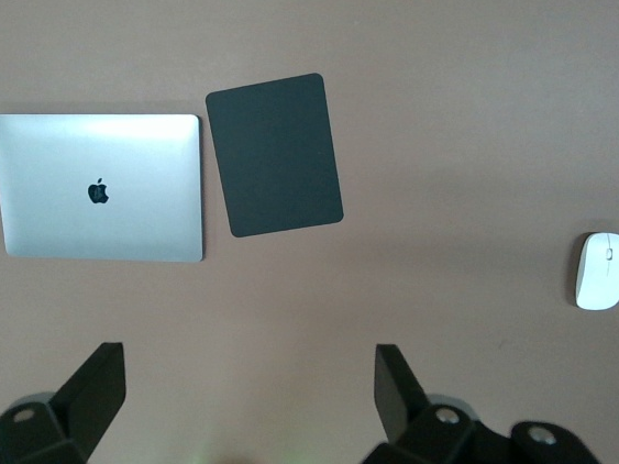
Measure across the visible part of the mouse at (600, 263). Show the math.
True size ≈ 11.0 cm
Edge pixels: (600, 233), (600, 309)
Size in the image = 309 − 233 = 76 px
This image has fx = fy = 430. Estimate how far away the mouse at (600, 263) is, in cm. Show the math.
Distance from the camera = focal length × true size / size in the image = 430 × 11.0 / 76 = 62.2 cm
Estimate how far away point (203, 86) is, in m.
0.59
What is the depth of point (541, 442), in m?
0.09
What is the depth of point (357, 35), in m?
0.56
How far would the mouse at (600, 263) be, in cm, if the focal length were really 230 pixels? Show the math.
Distance from the camera = focal length × true size / size in the image = 230 × 11.0 / 76 = 33.3 cm
